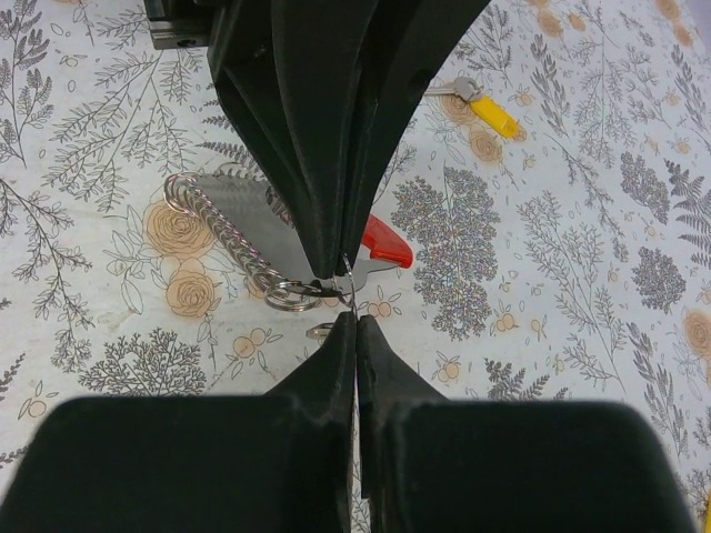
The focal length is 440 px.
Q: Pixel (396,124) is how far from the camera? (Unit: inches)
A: 4.8 in
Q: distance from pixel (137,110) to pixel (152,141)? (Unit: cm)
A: 2.3 cm
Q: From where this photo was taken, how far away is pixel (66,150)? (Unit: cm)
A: 24.4 cm
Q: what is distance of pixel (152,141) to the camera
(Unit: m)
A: 0.261 m
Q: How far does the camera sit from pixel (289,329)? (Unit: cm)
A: 25.9 cm
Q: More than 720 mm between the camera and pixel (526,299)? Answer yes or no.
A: no
